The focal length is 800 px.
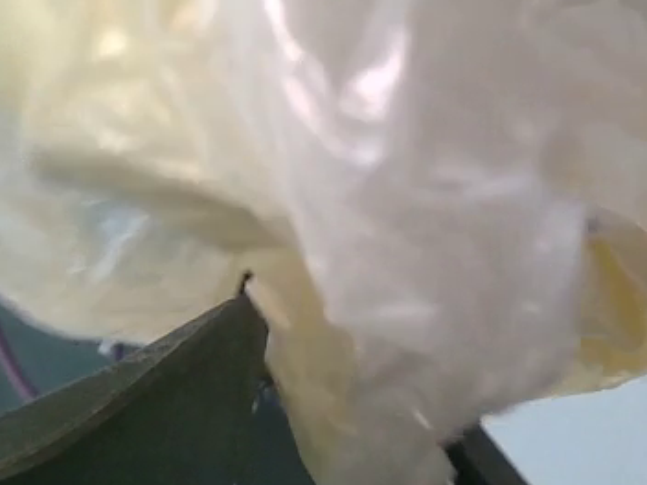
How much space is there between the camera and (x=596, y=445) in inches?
13.96

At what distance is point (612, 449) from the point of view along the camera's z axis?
34.8cm

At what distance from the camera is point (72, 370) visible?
2.157 ft

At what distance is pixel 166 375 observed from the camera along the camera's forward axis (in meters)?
0.11

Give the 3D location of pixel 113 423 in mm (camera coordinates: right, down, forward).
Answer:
(-23, 21, 98)

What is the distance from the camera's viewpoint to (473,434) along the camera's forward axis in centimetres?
40.6

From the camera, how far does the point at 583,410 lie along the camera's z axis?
0.36 meters

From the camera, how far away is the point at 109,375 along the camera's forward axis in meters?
0.11

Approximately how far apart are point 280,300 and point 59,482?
79 mm

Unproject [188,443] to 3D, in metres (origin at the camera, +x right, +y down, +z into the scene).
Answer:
(-0.018, 0.028, 0.118)

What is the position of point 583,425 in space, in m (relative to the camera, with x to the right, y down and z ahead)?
(0.123, 0.087, 0.362)

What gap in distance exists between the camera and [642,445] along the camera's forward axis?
1.112 feet

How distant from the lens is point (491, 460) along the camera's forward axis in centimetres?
39.4
